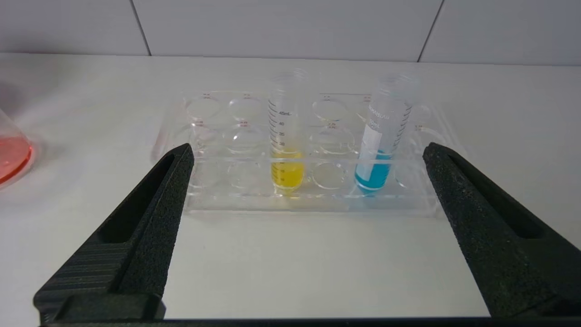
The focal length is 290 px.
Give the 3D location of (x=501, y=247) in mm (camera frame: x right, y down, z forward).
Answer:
(55, 22, 75)

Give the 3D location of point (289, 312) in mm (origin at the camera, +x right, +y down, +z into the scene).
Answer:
(1, 116, 224)

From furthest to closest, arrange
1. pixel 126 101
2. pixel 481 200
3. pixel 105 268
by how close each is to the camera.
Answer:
pixel 126 101
pixel 481 200
pixel 105 268

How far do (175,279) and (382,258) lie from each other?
0.175 m

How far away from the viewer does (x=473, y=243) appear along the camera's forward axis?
0.087m

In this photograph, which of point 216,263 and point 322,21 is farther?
point 322,21

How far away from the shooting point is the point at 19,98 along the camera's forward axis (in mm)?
365

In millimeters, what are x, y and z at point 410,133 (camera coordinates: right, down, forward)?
(147, -33, 348)

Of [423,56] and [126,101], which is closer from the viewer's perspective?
[126,101]

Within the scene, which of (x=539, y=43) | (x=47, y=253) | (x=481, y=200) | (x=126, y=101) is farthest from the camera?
(x=539, y=43)

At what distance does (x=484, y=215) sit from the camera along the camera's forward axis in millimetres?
83

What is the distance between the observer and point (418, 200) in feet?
0.956

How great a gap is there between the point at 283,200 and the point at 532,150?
304 millimetres

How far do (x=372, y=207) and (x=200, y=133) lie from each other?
0.206 meters

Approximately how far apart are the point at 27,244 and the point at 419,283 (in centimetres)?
33.5

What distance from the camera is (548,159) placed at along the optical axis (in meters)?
0.335

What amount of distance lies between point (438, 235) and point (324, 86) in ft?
0.765

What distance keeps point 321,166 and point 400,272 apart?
0.123 metres

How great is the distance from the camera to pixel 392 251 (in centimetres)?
25.8

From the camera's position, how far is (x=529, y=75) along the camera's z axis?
1.434 ft

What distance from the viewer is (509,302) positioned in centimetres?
7.2

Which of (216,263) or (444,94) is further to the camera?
(444,94)

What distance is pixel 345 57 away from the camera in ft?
1.436
